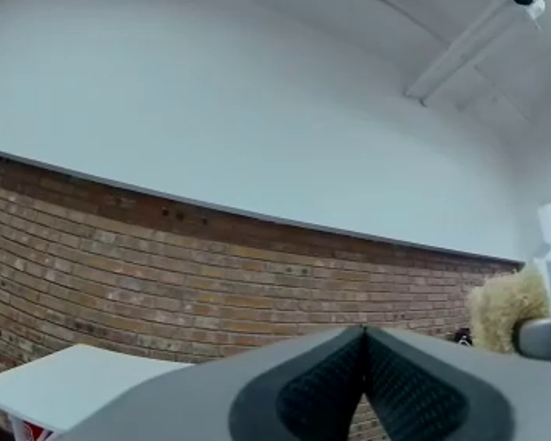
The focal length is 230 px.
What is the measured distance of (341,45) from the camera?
1.679 metres

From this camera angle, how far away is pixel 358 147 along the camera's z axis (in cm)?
139.9

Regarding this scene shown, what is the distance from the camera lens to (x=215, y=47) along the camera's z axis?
1.372m

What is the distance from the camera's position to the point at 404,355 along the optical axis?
7.0 cm

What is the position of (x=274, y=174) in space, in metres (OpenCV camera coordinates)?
(-0.009, -0.239, 1.228)

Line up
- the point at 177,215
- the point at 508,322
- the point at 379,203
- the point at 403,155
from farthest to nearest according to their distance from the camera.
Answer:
the point at 403,155 > the point at 379,203 > the point at 177,215 > the point at 508,322

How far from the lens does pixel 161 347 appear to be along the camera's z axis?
3.390ft

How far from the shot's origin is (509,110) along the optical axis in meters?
1.647

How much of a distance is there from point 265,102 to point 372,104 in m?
0.829

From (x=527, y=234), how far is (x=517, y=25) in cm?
221.2

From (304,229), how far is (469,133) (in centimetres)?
216.9

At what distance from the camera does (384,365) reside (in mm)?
81

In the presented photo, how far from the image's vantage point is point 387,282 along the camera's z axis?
1331 millimetres

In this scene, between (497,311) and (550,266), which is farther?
(550,266)

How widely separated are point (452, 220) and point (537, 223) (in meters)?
1.510

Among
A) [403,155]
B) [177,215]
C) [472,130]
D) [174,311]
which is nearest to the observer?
[174,311]

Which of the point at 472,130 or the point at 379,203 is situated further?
the point at 472,130

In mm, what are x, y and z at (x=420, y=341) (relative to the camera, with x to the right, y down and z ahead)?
(58, 54, 81)

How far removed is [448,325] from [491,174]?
1730 mm

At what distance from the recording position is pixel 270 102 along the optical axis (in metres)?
1.344

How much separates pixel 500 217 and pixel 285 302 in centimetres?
220.8

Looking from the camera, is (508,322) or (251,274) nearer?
(508,322)

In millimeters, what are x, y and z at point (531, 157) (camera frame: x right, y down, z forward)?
(3036, -803, 1660)
